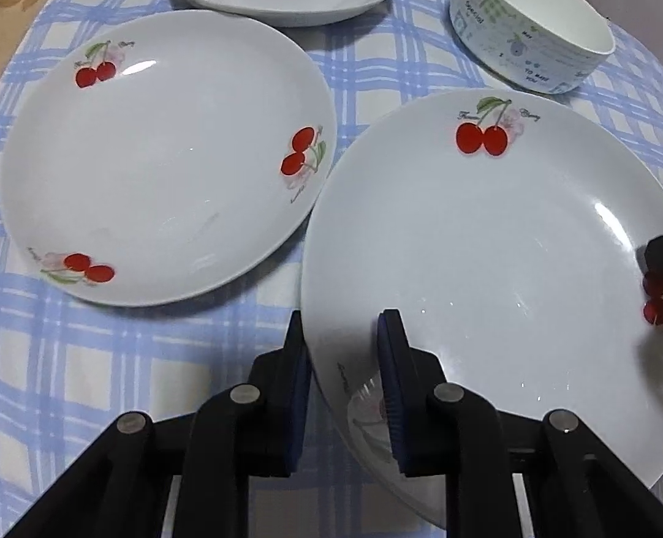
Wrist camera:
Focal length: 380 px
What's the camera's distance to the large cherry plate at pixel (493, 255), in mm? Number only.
155
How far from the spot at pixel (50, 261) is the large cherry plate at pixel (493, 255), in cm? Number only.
20.2
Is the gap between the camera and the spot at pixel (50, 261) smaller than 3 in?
nope
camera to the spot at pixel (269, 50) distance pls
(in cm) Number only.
19.3
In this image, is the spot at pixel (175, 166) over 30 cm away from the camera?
nope
